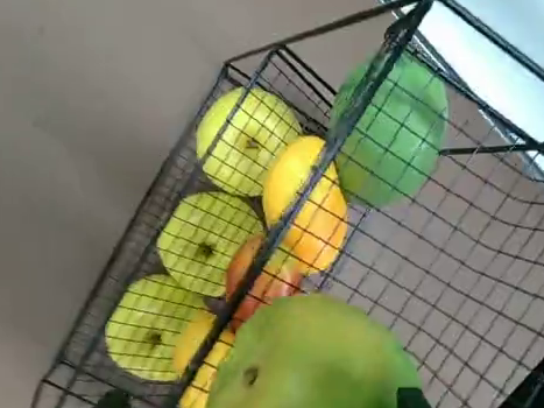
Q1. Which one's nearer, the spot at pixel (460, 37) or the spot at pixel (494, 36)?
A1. spot at pixel (494, 36)

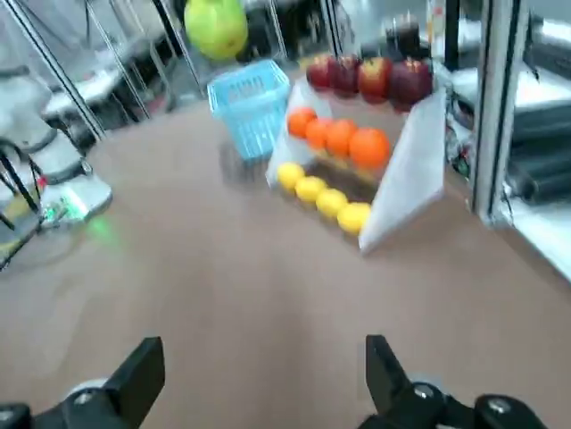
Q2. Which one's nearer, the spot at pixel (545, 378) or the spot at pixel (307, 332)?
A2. spot at pixel (545, 378)

